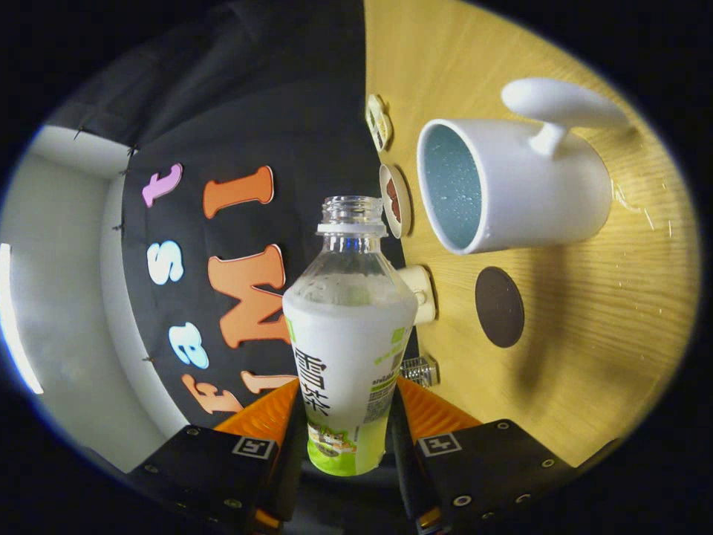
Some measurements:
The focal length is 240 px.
Prompt: The juice bottle seen at (347, 335) — depth? A rough figure will do. Reply in plain English.
Response: I'd estimate 0.08 m.

Prompt: Point (395, 316) — depth? A rough figure will do. Reply in plain English.
Response: I'd estimate 0.08 m.

Prompt: The dark round coaster seen at (498, 307) — depth? A rough figure will do. Reply in plain English.
Response: I'd estimate 0.19 m.

Prompt: Point (338, 277) — depth? A rough figure will do. Reply in plain English.
Response: I'd estimate 0.09 m.

